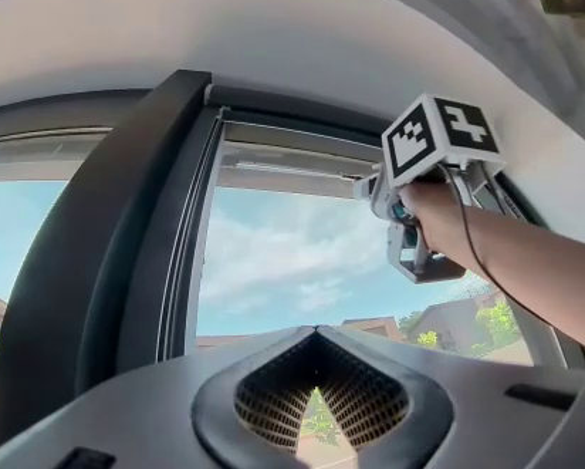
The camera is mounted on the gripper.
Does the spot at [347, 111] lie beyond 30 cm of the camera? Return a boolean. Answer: true
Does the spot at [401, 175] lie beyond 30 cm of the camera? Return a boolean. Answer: false
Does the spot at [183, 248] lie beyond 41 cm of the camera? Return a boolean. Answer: false
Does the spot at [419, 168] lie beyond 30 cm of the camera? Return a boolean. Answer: false
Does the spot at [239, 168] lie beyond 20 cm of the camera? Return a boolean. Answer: true
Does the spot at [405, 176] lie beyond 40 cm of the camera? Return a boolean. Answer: false
